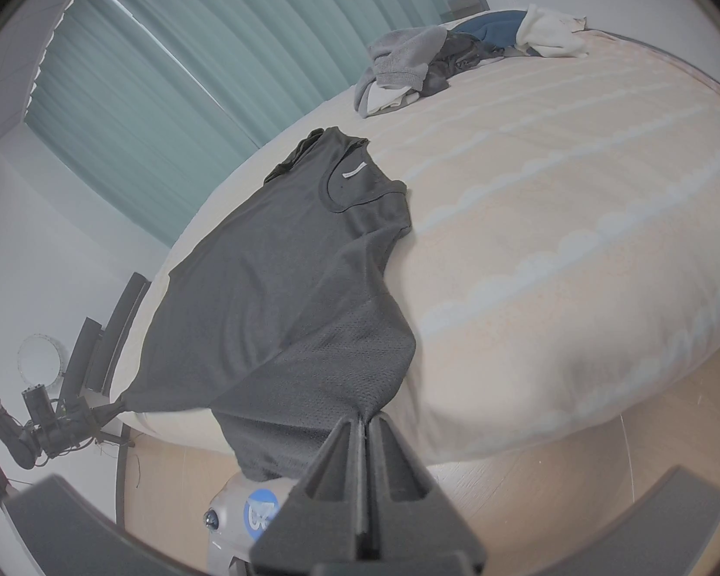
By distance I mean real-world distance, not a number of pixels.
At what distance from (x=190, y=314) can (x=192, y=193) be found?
198.9cm

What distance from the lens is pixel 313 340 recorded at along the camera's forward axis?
5.54 inches

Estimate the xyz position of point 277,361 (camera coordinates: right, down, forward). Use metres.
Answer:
(-0.060, 0.053, 0.152)

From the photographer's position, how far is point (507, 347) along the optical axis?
9.2 cm

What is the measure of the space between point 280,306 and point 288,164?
0.346 m

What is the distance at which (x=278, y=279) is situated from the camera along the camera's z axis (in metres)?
0.213

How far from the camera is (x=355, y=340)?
12.5 cm

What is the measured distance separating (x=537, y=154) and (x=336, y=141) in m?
0.319

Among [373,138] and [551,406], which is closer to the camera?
[551,406]

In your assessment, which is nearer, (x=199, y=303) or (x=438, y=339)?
(x=438, y=339)

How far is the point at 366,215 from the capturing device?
0.190m

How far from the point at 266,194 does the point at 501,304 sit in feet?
1.416

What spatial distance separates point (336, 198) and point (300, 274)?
0.100m

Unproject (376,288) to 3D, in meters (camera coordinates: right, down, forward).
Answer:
(0.010, 0.000, 0.132)

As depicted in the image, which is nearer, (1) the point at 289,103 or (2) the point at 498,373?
(2) the point at 498,373

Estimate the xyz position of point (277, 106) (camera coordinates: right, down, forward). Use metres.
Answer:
(-0.553, -1.221, 1.215)

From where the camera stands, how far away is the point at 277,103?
1.200m

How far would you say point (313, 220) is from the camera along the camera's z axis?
239 millimetres

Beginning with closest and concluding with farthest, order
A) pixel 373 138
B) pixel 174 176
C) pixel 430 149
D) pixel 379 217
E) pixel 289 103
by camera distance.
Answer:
pixel 379 217 → pixel 430 149 → pixel 373 138 → pixel 289 103 → pixel 174 176

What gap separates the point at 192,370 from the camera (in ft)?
0.715

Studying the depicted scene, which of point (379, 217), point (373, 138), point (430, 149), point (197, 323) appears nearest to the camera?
point (379, 217)

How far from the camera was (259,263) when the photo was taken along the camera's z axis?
252mm

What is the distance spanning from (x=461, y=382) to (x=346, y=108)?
2.377ft
